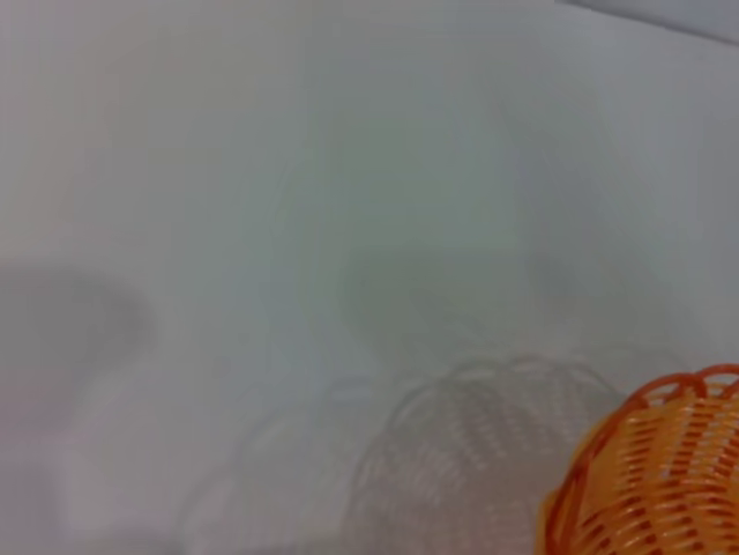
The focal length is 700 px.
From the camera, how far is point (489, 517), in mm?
around 268 mm

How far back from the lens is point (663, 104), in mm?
around 435 mm

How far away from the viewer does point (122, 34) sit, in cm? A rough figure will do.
around 26 cm

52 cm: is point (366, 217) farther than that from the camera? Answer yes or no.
no

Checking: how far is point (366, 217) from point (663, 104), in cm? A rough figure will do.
around 25 cm

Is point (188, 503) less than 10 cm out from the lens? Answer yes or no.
no

